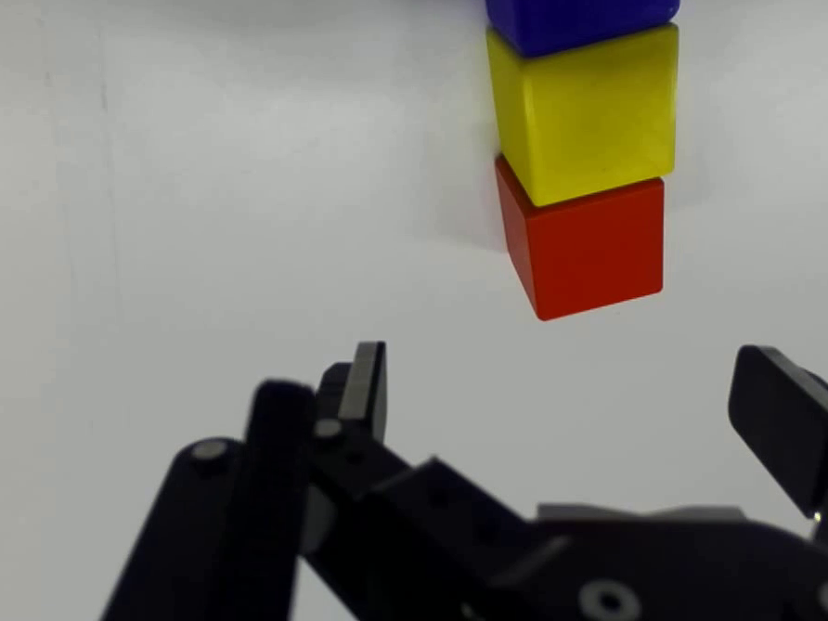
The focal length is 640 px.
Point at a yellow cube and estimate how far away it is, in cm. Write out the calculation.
Location: (588, 97)
Endpoints: (583, 48), (587, 194)
Size in the image = √((587 - 583)² + (194 - 48)²) = 146 px
Physical size ≈ 4.8 cm
Depth = focal length × physical size / size in the image = 640 × 4.8 / 146 = 21.0 cm
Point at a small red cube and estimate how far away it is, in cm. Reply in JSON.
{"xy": [584, 241], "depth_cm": 22.8}
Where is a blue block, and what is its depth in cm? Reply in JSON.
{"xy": [572, 0], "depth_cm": 18.1}
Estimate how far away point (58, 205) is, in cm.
24.4
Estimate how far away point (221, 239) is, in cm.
26.1
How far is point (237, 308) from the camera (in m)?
0.281
